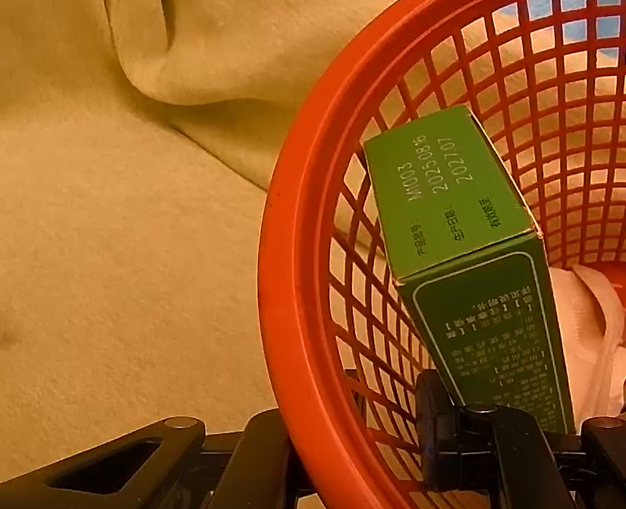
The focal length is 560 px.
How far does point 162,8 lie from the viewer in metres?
0.34

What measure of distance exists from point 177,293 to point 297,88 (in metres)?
0.15

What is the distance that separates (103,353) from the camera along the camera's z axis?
0.994 ft

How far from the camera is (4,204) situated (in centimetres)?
38.9

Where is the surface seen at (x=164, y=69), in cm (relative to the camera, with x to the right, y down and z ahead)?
(-9.9, -11.6, 34.4)

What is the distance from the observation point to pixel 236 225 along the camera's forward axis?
1.261 feet

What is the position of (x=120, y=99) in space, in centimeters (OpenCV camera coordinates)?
(-14.9, -11.3, 40.1)

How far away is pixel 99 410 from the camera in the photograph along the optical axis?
0.27m

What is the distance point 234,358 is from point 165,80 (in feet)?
0.58

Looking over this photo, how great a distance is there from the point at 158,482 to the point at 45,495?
0.052ft

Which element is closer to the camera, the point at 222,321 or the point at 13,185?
the point at 222,321

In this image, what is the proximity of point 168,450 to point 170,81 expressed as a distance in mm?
304

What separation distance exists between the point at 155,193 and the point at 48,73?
0.14 meters

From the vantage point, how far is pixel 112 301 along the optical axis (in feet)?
1.11

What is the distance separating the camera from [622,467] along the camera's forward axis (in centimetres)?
6.5

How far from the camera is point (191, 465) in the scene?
0.259 ft

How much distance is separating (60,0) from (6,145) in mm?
125

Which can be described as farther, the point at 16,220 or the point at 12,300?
the point at 16,220

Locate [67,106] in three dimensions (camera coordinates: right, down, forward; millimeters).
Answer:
(-201, -113, 413)

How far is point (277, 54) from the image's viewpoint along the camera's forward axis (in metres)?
0.30
